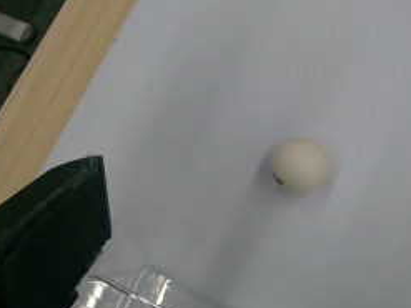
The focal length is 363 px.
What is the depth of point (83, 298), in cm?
29.0
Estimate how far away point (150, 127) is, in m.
0.32
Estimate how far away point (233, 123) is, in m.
0.30
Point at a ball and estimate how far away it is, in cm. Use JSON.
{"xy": [300, 165], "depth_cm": 24.8}
